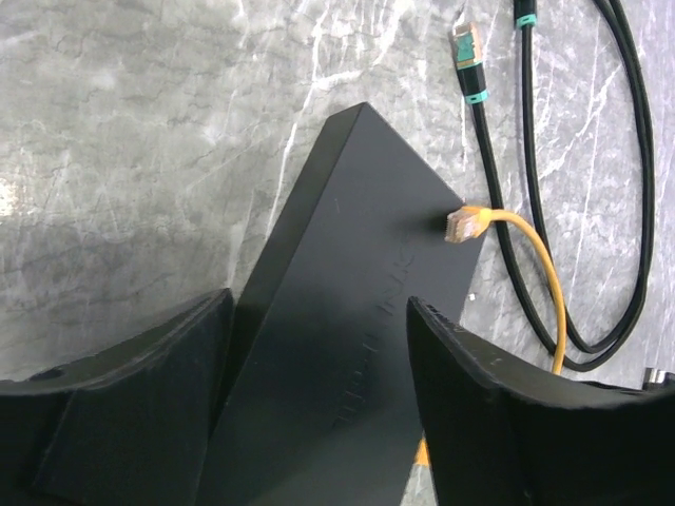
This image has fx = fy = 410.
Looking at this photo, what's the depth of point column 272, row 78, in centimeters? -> 16.5 cm
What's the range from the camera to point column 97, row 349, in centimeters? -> 12.7 cm
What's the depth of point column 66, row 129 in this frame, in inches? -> 4.8 in
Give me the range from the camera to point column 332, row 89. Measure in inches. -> 7.3 in
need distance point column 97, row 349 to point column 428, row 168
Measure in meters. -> 0.147 m
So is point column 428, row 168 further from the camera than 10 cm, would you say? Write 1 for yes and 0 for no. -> 1
